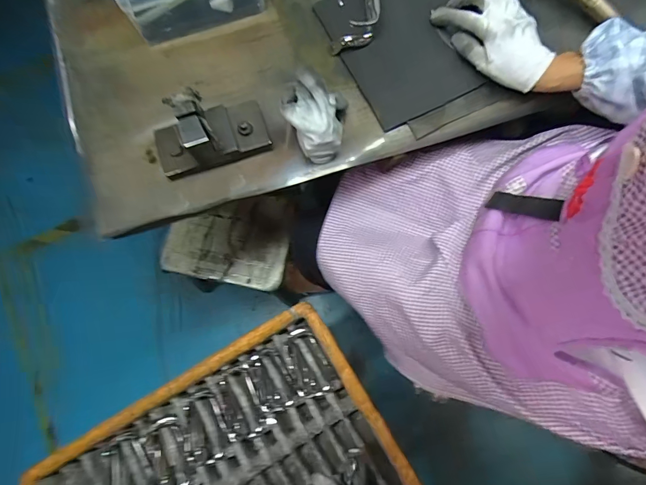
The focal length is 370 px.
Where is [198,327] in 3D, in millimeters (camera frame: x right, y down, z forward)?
(-442, 301, 1319)

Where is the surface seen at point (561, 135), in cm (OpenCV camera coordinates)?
(31.7, -14.2, 49.4)

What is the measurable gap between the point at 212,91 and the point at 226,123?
0.073 m

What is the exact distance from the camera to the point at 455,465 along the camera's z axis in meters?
1.093

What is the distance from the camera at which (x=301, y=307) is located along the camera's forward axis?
65.4 centimetres

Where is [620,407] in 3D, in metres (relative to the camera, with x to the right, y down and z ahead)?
(0.271, 0.150, 0.339)

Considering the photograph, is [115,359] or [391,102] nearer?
[391,102]

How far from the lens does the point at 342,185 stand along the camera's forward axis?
23.14 inches

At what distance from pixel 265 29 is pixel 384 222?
31.6cm

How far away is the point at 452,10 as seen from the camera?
0.462m

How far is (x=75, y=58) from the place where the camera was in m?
0.481

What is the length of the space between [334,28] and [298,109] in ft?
0.575

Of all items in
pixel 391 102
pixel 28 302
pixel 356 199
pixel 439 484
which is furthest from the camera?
pixel 28 302

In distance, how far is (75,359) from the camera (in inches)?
51.34

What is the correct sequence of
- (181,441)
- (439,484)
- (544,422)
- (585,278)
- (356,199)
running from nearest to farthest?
(585,278) < (544,422) < (356,199) < (181,441) < (439,484)

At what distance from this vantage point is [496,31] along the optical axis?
0.436 metres

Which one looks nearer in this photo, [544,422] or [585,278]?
[585,278]

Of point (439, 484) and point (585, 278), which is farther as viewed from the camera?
point (439, 484)

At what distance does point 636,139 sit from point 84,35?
25.16 inches

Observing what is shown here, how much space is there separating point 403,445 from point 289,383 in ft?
2.009

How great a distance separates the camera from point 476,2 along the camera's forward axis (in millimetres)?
456

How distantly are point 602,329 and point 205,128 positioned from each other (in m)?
0.402

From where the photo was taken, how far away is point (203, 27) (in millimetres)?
505
